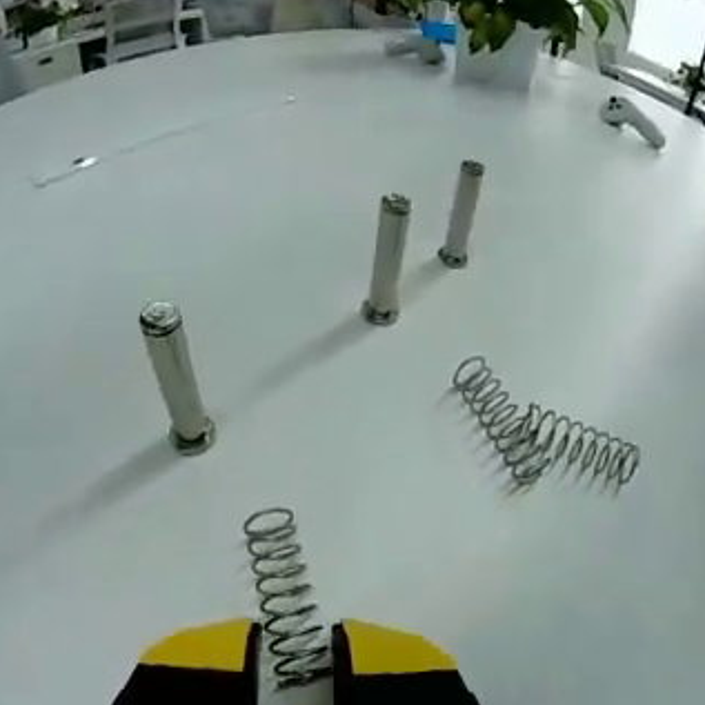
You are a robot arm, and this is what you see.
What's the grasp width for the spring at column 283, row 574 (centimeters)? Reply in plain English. Width-wise, the spring at column 283, row 574 comes in at 1.7 centimeters.
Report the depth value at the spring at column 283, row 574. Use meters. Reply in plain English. The range from the camera to the spring at column 283, row 574 is 0.138 meters.
